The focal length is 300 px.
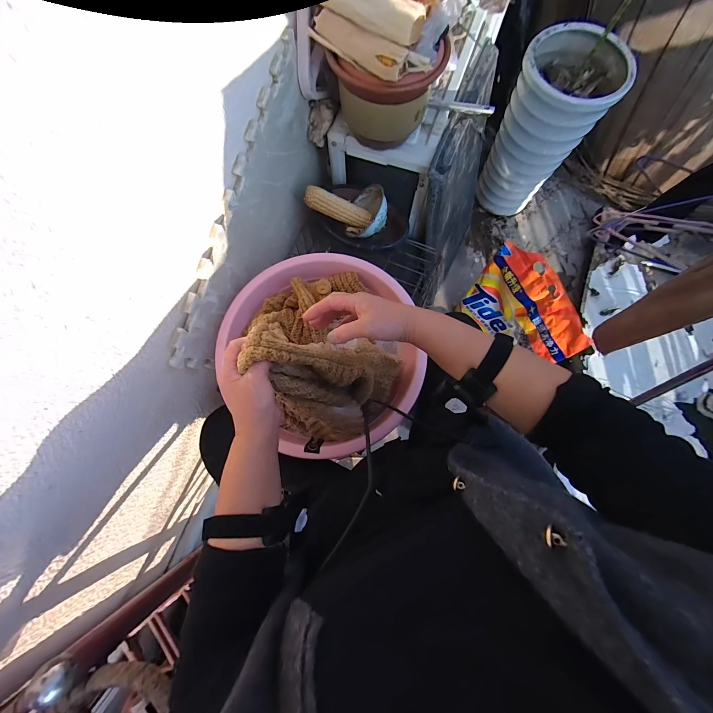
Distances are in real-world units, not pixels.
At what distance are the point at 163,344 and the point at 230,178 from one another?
0.29m

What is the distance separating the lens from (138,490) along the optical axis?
0.55m

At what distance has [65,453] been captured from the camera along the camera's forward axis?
38.1cm

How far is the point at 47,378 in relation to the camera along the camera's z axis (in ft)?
1.08

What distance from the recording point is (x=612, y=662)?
0.14 meters

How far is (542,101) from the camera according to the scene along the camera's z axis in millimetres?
832

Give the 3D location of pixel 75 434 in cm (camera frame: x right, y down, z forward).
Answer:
(-35.5, 9.8, 38.4)

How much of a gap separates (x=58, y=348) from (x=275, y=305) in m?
0.30

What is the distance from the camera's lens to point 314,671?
0.20m

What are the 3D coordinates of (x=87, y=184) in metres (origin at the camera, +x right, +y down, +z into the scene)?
(-0.267, -0.171, 0.303)

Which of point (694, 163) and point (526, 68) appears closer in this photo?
point (526, 68)

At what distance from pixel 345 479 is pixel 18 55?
54.5 centimetres

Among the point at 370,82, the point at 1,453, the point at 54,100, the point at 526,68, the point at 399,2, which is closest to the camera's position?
the point at 54,100

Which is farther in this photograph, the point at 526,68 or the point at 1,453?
the point at 526,68

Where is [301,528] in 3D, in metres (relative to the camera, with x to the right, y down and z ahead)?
(-0.068, 0.211, 0.373)

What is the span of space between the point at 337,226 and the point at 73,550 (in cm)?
74.8

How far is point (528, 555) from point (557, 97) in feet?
3.60

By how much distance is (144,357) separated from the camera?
451 millimetres

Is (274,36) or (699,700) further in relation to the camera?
(274,36)

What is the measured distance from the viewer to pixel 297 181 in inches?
27.01

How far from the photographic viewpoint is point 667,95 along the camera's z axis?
925 millimetres

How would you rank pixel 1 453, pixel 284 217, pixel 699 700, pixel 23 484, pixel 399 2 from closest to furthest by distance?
pixel 699 700
pixel 1 453
pixel 23 484
pixel 399 2
pixel 284 217

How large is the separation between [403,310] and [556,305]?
54.3 centimetres
